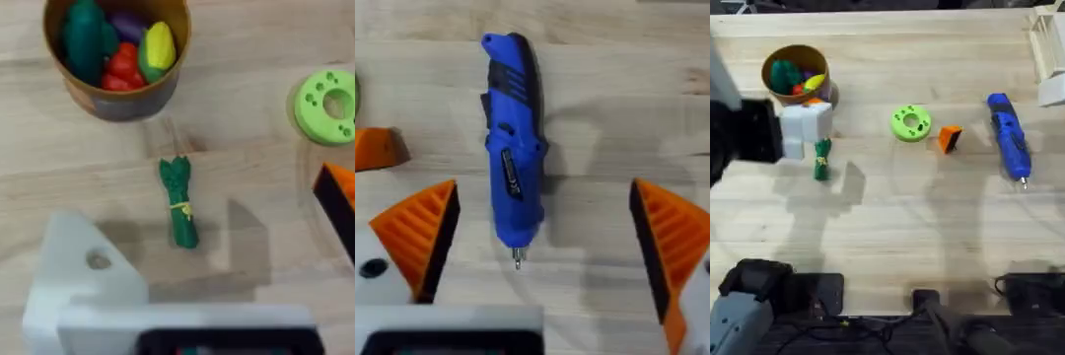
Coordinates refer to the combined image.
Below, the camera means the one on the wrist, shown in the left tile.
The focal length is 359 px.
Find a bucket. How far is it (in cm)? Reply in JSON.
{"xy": [116, 49], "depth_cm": 39.6}
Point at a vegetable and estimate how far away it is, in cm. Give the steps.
Position in the image: (178, 201)
Edges: (173, 158), (182, 246)
Size in the image = √((182 − 173)² + (246 − 158)²) = 88 px
True size ≈ 10.3 cm
Depth = focal length × true size ÷ size in the image = 359 × 10.3 ÷ 88 = 42.0 cm
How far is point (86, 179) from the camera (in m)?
0.43
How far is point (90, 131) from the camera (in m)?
0.45
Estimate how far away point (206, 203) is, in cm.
42.4
